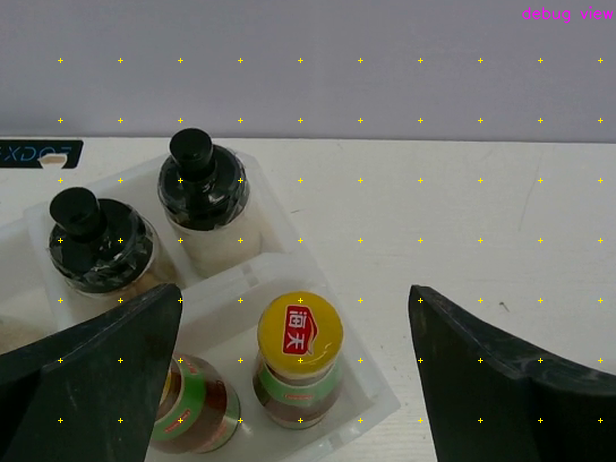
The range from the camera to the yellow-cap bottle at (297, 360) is 16.6 centimetres.
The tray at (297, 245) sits 35.4 centimetres from the camera.
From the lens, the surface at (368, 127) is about 43.4 centimetres away.
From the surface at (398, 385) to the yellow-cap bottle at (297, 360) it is 20.4 centimetres.
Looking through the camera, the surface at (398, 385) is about 34.2 centimetres away.
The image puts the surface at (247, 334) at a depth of 36.1 centimetres.
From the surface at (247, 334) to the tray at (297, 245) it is 8.4 centimetres.
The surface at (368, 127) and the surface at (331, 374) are 29.1 centimetres apart.
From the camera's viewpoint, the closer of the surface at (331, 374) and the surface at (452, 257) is the surface at (331, 374).
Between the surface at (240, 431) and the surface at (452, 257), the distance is 22.7 centimetres.
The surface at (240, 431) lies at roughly 32.6 centimetres from the camera.
